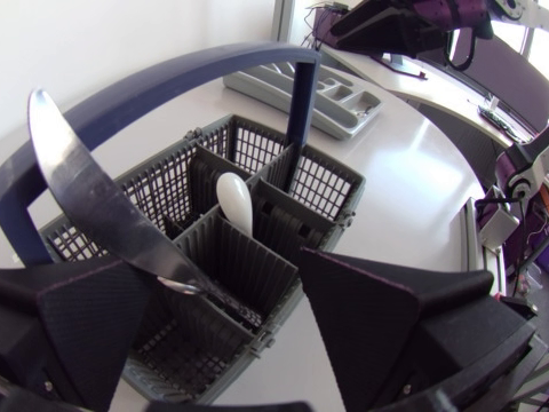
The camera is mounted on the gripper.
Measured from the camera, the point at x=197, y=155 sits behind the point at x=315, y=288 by 5.2 inches.
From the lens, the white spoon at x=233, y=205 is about 6.8 inches away.
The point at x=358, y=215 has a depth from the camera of 14.0 inches.
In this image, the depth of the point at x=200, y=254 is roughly 7.4 inches.
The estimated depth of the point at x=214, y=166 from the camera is 8.8 inches.
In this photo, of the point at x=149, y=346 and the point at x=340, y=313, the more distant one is the point at x=149, y=346.
